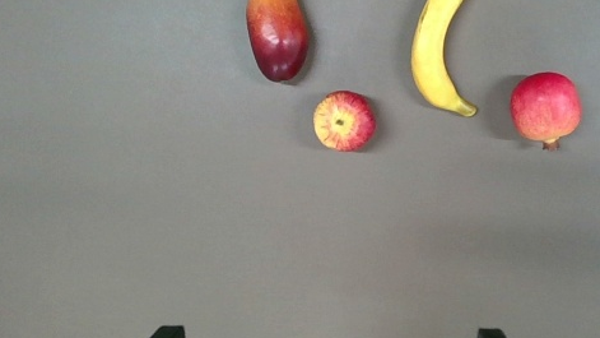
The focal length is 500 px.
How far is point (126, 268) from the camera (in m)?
0.675
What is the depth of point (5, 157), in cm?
66.1
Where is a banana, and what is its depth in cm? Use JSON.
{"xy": [429, 73], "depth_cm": 56.1}
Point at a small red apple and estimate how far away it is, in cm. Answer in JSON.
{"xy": [342, 117], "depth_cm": 55.4}
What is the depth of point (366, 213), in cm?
63.5
